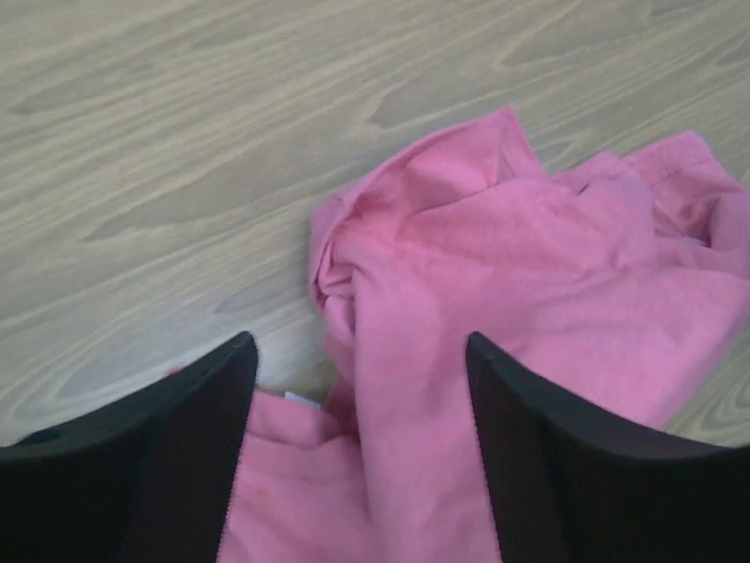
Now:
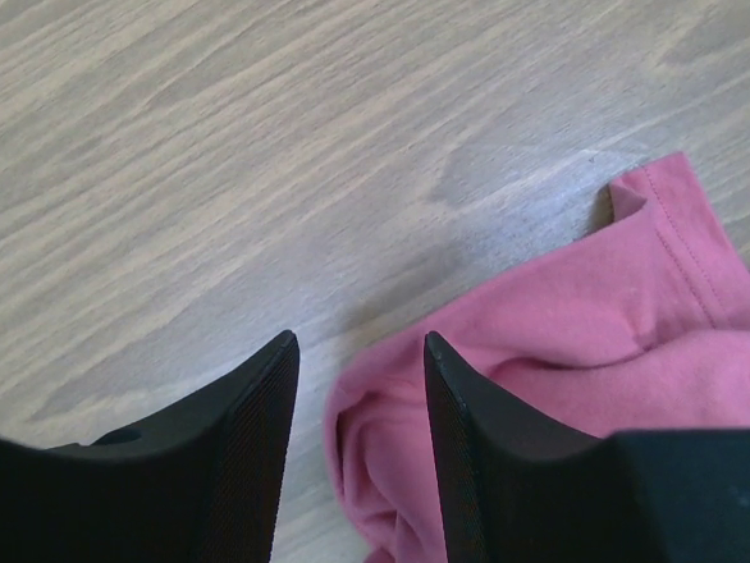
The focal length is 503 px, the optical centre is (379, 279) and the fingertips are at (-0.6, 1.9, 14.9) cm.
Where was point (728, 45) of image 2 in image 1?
[535, 60]
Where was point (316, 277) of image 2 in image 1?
[298, 160]
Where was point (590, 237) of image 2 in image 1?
[470, 122]
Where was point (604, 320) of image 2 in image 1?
[468, 174]
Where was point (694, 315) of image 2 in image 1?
[515, 177]
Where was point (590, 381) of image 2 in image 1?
[461, 205]
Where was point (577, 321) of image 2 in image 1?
[458, 170]
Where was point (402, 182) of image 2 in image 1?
[354, 110]
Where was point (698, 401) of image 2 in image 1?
[515, 209]
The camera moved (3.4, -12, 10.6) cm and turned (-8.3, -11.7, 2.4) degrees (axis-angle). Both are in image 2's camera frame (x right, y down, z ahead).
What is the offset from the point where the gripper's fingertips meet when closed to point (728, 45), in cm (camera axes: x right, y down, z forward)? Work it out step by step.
Same point in image 1: (535, 60)
Lens distortion: small
Without the rotation = (535, 60) rotated by (8.3, 11.7, -2.4) degrees = (664, -70)
Disparity in y = -70 - 45 = -115 px
Pixels from centre = -70 - 279 = -349 px
Depth = (focal length * move down - pixels from centre * move ahead) / disparity = (503 * (-12) - (-349) * 10.6) / (-115) = (-6036 - (-3699.4)) / (-115) = -2336.6 / (-115) = 20.3 cm
Right of the camera: about 14.3 cm
Down from the camera: about -9.6 cm
From the fingertips = (right, down, depth) - fingertips = (14.3, -9.6, 20.3) - (-0.6, 1.9, 14.9) = (14.9, -11.5, 5.4) cm
If I closed now, would that point be between the fingertips? no
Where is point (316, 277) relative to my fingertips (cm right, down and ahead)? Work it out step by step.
Same point in image 1: (298, 160)
Lens distortion: small
Without the rotation = (298, 160) rotated by (8.3, 11.7, -2.4) degrees = (394, 83)
Disparity in y = 83 - 277 = -194 px
Pixels from centre = 83 - 279 = -196 px
Depth = (focal length * move down - pixels from centre * move ahead) / disparity = (503 * (-12) - (-196) * 10.6) / (-194) = (-6036 - (-2077.6)) / (-194) = -3958.4 / (-194) = 20.4 cm
Right of the camera = (x - centre x) * depth / focal length = (316 - 379) * 20.4 / 503 = -2.6 cm
Down from the camera = (y - centre y) * depth / focal length = (277 - 279) * 20.4 / 503 = -0.1 cm
From the fingertips = (right, down, depth) - fingertips = (-2.6, -0.1, 20.4) - (-0.6, 1.9, 14.9) = (-2.0, -2.0, 5.5) cm
If I closed now, would that point be between the fingertips? no
